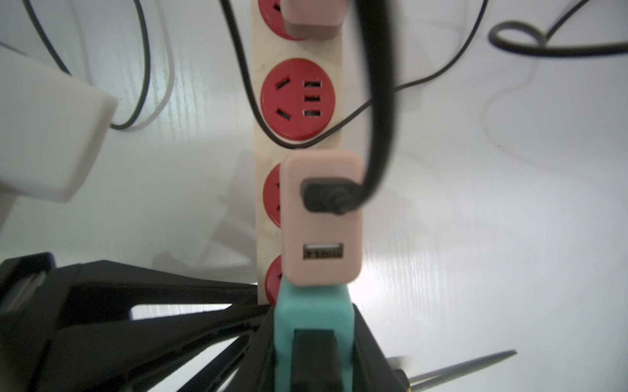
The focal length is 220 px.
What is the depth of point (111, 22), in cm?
12.4
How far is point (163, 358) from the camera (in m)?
0.09
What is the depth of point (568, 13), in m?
0.13
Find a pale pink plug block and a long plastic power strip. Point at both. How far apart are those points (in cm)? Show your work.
Pale pink plug block: pixel (312, 18), depth ≈ 7.3 cm
Long plastic power strip: pixel (275, 49), depth ≈ 8.5 cm
Gap across the image ≈ 1.4 cm
Depth gap = 8.5 − 7.3 = 1.2 cm
Total distance = √(gap across the image² + depth gap²) = √(1.4² + 1.2²) = 1.8 cm
